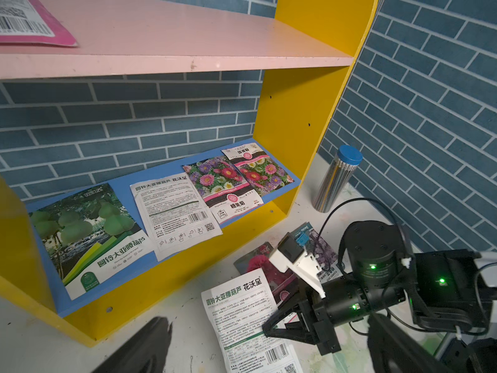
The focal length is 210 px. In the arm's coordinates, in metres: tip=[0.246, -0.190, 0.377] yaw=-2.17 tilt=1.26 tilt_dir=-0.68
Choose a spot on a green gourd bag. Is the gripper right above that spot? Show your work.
Green gourd bag: at (88, 236)
Where the gripper would land: below the picture
Offset right in the picture: about -0.228 m
Offset up in the picture: about 0.158 m
Picture right, in the arm's axes = (cos(yaw), sin(yaw)) = (cos(-2.17), sin(-2.17)) = (-0.564, -0.826)
Picture up, in the arm's axes = (-sin(yaw), cos(yaw)) = (0.826, -0.564)
Move = offset right * picture right + offset up * picture up = -0.228 * (-0.564, -0.826) + 0.158 * (0.826, -0.564) = (0.259, 0.099) m
Target = tip + move = (0.246, -0.190) + (0.259, 0.099) = (0.505, -0.091) m
Distance to move = sqrt(0.259^2 + 0.099^2) = 0.277 m
Lined up (within 0.02 m)? 0.277 >= 0.02, so no
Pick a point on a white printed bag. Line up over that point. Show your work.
White printed bag: at (173, 206)
Where the gripper would land: below the picture
Offset right in the picture: about -0.126 m
Offset up in the picture: about 0.235 m
Picture right, in the arm's axes = (cos(yaw), sin(yaw)) = (cos(-2.17), sin(-2.17)) = (-0.564, -0.826)
Picture up, in the arm's axes = (-sin(yaw), cos(yaw)) = (0.826, -0.564)
Move = offset right * picture right + offset up * picture up = -0.126 * (-0.564, -0.826) + 0.235 * (0.826, -0.564) = (0.265, -0.028) m
Target = tip + move = (0.246, -0.190) + (0.265, -0.028) = (0.511, -0.218) m
Distance to move = sqrt(0.265^2 + (-0.028)^2) = 0.266 m
Lined up before the move (within 0.02 m)? 0.266 >= 0.02, so no
